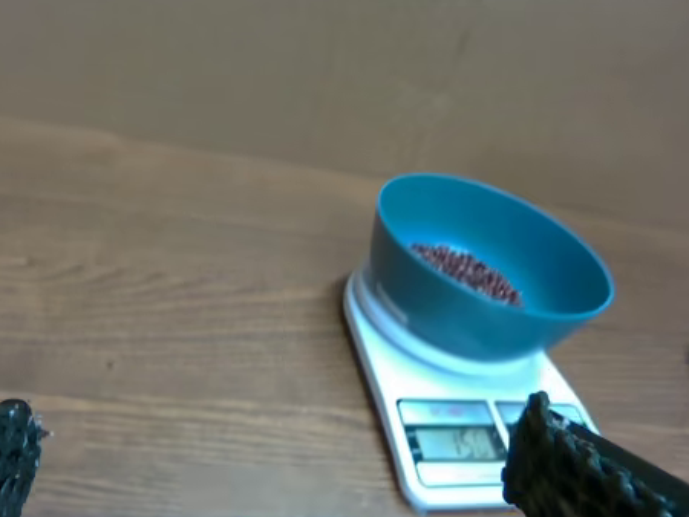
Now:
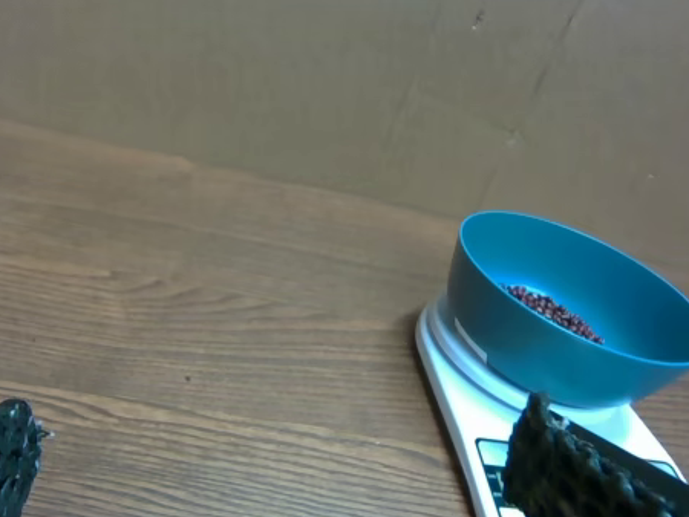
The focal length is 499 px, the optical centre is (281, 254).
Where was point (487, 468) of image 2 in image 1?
[407, 427]
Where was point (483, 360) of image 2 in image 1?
[404, 323]
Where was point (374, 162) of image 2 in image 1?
[303, 127]
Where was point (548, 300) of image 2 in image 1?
[470, 257]
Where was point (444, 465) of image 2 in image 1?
[368, 427]
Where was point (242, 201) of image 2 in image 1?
[169, 174]
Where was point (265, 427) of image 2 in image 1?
[191, 407]
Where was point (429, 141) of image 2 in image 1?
[357, 103]
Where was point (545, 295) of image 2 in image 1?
[467, 253]
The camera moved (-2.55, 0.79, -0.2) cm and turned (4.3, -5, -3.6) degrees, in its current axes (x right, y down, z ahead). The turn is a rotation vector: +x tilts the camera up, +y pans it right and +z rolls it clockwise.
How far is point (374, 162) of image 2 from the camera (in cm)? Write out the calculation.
Match in image 1: (303, 127)
Lens distortion: small
Without the rotation = (303, 127) rotated by (-4.3, 5, 3.6) degrees = (353, 168)
Shift in x = 353 - 374 = -21 px
Pixels from centre = 353 - 281 = 72 px
Depth = (focal length * move right - pixels from centre * move ahead) / shift = (499 * (-2.55) - 72 * (-0.2)) / (-21) = (-1272.45 - (-14.4)) / (-21) = -1258.05 / (-21) = 59.9 cm
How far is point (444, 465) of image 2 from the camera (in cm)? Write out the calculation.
Match in image 1: (368, 427)
Lens distortion: small
Without the rotation = (368, 427) rotated by (-4.3, 5, 3.6) degrees = (404, 481)
Shift in x = 404 - 444 = -40 px
Pixels from centre = 404 - 281 = 123 px
Depth = (focal length * move right - pixels from centre * move ahead) / shift = (499 * (-2.55) - 123 * (-0.2)) / (-40) = (-1272.45 - (-24.6)) / (-40) = -1247.85 / (-40) = 31.2 cm
